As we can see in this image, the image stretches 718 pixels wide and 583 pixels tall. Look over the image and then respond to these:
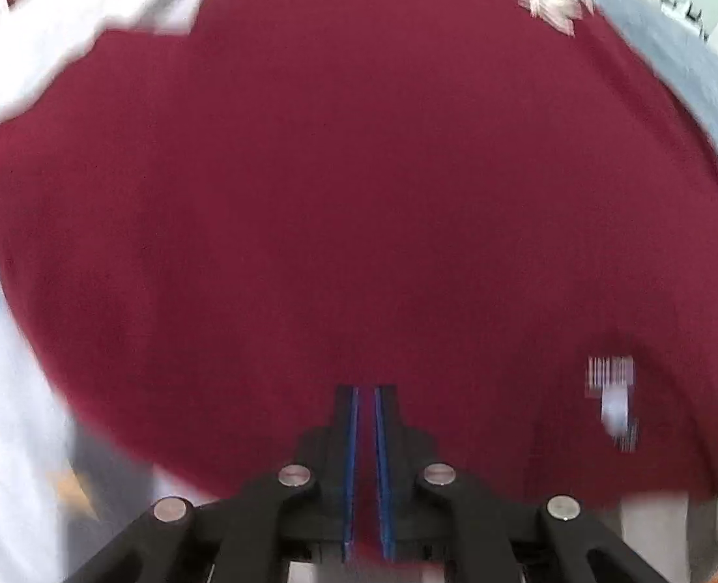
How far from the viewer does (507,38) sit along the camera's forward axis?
0.886ft

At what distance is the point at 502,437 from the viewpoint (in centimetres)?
14.5

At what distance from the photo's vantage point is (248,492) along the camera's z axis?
0.07 metres

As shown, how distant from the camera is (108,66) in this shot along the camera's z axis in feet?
0.63

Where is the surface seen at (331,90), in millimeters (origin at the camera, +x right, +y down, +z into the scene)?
(-15, -111, 200)

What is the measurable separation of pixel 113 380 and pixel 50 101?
18.6cm

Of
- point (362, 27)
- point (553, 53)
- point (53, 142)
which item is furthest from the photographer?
point (553, 53)

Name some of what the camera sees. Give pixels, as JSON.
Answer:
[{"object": "maroon shirt", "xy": [363, 176]}]

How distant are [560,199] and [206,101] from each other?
199 mm

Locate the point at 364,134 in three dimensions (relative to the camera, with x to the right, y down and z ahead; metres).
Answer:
(0.003, -0.079, 0.191)

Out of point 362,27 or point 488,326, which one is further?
point 362,27

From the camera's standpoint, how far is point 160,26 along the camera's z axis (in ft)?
0.72

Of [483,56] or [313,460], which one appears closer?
[313,460]

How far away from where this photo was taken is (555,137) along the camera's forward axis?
215mm

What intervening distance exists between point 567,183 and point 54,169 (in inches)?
11.04

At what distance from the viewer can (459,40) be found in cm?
24.8

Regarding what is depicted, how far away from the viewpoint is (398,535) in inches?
2.59

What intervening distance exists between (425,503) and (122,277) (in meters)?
0.14
